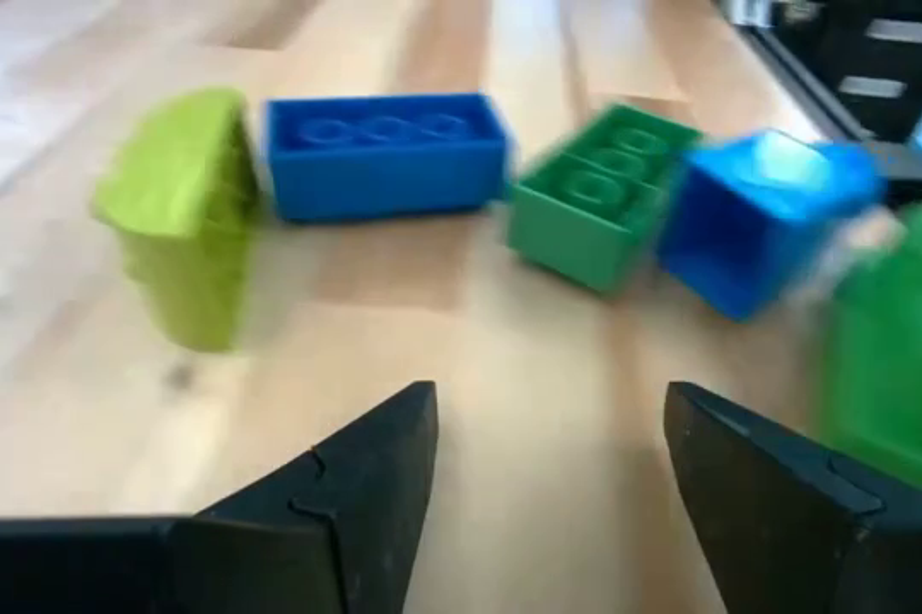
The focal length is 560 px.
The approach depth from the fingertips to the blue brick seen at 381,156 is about 5.0 centimeters.
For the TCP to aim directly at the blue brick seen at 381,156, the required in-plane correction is 4.3 centimeters left and 4.5 centimeters up.
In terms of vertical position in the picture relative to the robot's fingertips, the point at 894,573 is further down.
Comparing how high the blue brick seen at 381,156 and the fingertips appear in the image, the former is higher.
